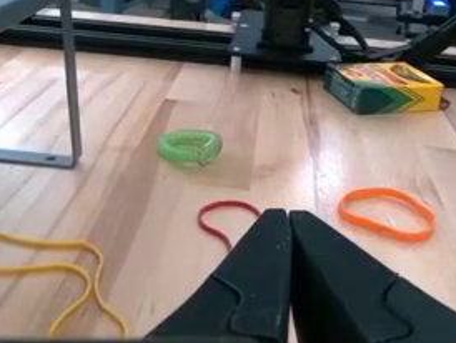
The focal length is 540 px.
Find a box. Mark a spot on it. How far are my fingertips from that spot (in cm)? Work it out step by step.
Where the fingertips would meet: at (290, 239), depth: about 11.0 cm
Box: at (378, 89), depth: about 52.0 cm
Forward = object depth - fingertip depth = 52.0 - 11.0 = 41.0 cm
Right of the fingertips: about 12.3 cm
Down from the fingertips: about -7.3 cm
Straight-line distance = sqrt(forward^2 + right^2 + down^2) = sqrt(41.0^2 + 12.3^2 + (-7.3)^2) = 43.4 cm
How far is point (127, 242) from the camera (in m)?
0.319
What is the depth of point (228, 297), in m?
0.069
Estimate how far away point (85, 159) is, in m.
0.405
